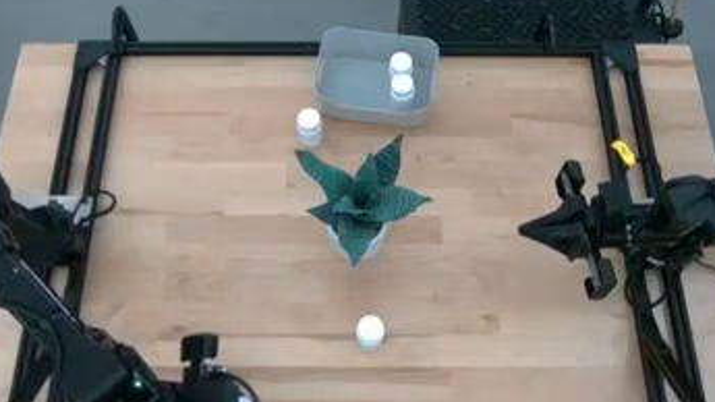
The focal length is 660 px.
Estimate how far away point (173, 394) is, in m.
0.783
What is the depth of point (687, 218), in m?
0.771
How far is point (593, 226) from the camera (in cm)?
85.2
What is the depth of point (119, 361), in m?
0.696
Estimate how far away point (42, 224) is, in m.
0.885
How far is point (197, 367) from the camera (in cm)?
85.3
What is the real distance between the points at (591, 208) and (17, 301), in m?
0.678
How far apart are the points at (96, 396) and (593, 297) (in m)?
0.581
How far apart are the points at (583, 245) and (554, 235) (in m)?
0.037
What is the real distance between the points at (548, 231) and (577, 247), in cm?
4.0
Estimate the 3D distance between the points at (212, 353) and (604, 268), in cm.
49.8
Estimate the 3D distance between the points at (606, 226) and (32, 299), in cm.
66.3
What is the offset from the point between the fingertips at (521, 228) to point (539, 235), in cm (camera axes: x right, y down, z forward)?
2.2, 0.7, -0.7
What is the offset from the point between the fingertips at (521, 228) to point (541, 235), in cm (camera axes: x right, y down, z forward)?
2.4, 0.7, -0.8
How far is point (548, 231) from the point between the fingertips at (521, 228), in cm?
3.3
